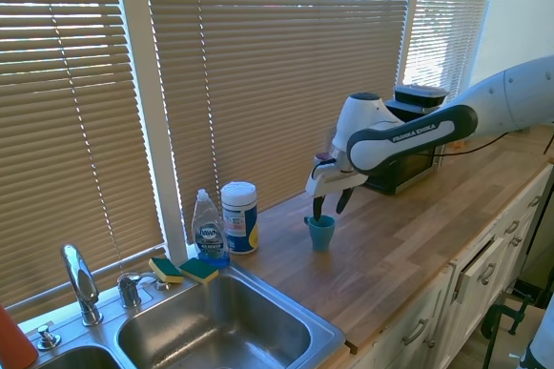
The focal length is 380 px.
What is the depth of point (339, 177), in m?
0.986
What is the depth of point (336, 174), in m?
0.965
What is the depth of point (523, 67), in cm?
64.7
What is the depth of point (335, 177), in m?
0.974
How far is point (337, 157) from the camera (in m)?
0.937
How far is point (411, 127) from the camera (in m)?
0.731
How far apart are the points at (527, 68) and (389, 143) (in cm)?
24.9
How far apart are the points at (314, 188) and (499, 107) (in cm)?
42.1
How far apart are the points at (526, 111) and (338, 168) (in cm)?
41.1
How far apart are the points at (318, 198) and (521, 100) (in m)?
0.492
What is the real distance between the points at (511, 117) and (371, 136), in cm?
24.2
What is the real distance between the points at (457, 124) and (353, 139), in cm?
20.0
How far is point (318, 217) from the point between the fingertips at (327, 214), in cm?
5.1
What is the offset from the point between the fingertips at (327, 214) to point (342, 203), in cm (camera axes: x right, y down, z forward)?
4.3, -3.0, -0.4
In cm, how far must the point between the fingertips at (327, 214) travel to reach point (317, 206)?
7.1
